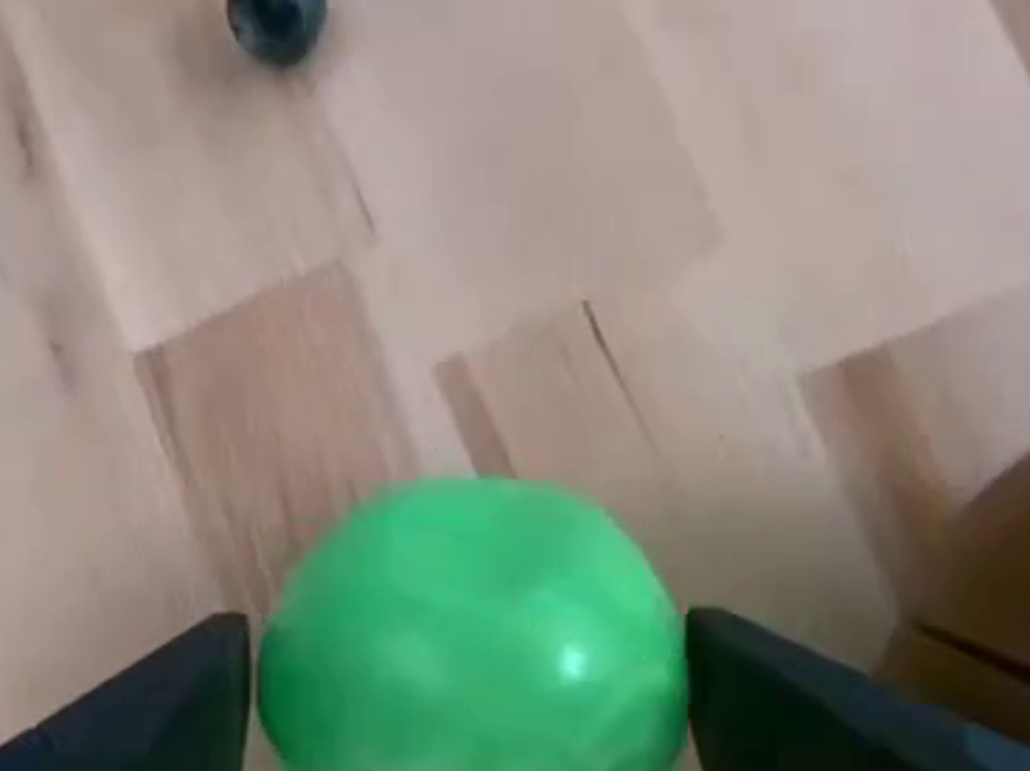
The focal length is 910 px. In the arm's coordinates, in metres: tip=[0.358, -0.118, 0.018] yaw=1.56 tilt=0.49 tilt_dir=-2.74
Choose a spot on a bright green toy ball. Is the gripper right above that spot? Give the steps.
Bright green toy ball: at (475, 685)
Where the gripper would land: (476, 649)
Offset right in the image ≈ 0.001 m
Offset up in the image ≈ -0.002 m
Image right, in the arm's axes = (cos(yaw), sin(yaw)) = (cos(1.56), sin(1.56)) = (0.011, 1.000)
Image up, in the arm's axes = (-sin(yaw), cos(yaw)) = (-1.000, 0.011)
Move = offset right * image right + offset up * image up = 0.001 * (0.011, 1.000) + (-0.002) * (-1.000, 0.011) = (0.002, 0.001) m
Target = tip + move = (0.358, -0.118) + (0.002, 0.001) = (0.360, -0.117) m
Distance to move = sqrt(0.002^2 + 0.001^2) = 0.002 m
Lined up (within 0.02 m)? 0.002 < 0.02, so yes
